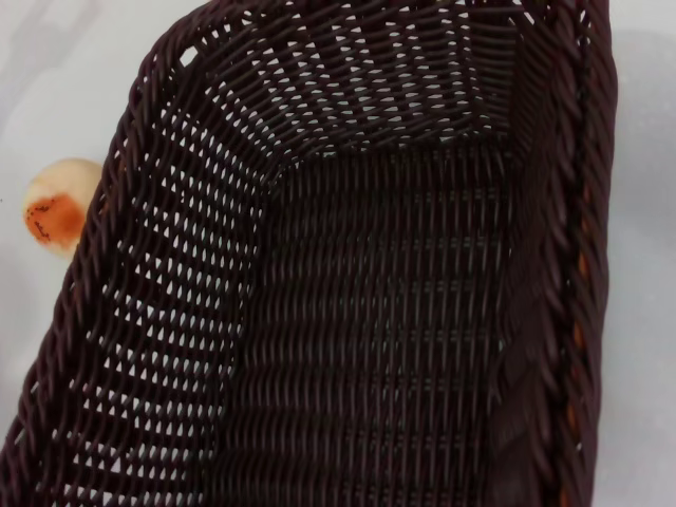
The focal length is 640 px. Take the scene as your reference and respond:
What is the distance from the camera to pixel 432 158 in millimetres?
354

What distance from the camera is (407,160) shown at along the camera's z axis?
36.1 cm
